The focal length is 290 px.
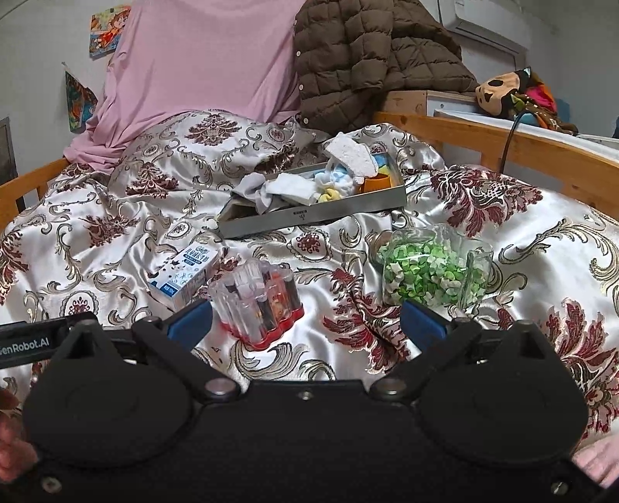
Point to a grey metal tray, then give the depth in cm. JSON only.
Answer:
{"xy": [309, 217], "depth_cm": 50.7}

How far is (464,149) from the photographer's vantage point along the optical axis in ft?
1.865

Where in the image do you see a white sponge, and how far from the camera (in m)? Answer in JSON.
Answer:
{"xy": [350, 154], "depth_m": 0.521}

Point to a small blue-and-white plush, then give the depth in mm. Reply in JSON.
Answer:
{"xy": [341, 180], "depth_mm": 510}

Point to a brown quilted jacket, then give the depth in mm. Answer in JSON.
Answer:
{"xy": [368, 53], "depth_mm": 708}

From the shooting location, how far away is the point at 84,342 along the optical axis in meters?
0.068

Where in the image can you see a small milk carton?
(185, 272)

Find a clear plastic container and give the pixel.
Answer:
(257, 300)

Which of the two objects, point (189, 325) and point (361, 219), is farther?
point (361, 219)

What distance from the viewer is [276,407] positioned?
52mm

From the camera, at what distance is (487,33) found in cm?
117.8

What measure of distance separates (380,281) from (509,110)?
0.533 meters

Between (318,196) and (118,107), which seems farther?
(118,107)

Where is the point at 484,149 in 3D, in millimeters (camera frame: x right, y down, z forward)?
(340, -199, 497)

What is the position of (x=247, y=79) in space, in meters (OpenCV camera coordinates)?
(-0.297, -0.709, 1.064)

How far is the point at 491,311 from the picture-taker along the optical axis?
290mm

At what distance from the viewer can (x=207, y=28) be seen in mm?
943

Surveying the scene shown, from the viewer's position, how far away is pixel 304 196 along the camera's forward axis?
49.7 centimetres

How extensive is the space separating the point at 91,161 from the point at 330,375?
1051mm

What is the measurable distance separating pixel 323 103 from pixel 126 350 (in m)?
0.929

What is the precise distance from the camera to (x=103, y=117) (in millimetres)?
829

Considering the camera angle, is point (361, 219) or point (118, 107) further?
point (118, 107)

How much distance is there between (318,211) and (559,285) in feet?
1.268
